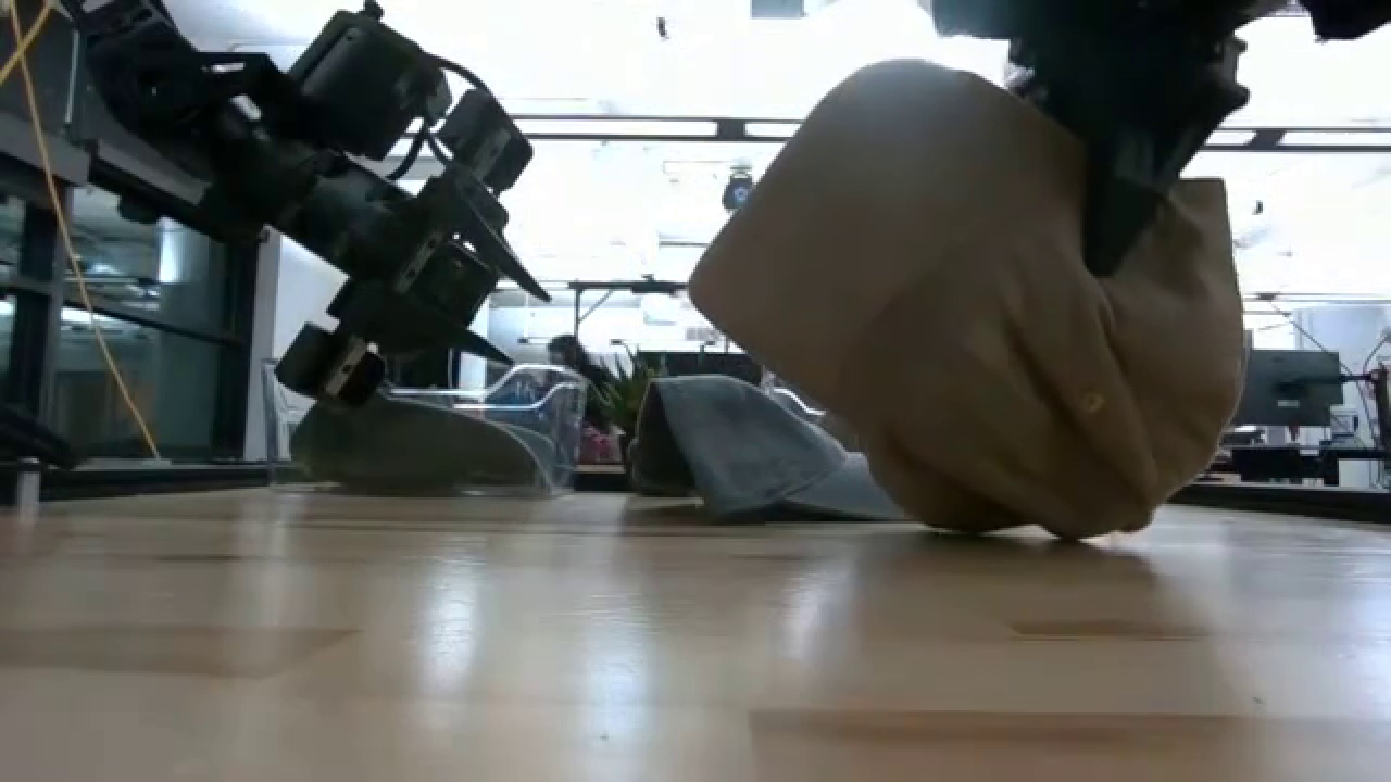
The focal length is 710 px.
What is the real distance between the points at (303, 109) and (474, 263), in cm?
12.7
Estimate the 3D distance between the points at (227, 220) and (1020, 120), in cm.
42.5
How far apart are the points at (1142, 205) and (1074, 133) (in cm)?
4.1
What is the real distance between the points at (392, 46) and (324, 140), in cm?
7.7
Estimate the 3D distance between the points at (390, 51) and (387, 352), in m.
0.173
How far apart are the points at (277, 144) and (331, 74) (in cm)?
5.0
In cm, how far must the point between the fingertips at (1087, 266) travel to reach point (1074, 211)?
2.2
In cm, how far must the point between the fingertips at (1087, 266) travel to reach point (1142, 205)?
2.9
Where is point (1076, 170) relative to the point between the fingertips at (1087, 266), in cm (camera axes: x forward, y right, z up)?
0.8, 0.0, 4.0
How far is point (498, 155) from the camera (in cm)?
41.0
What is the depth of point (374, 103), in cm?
40.6
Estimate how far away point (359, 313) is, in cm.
34.9
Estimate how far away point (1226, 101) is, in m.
0.261
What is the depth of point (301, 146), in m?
0.393
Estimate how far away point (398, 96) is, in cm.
41.4
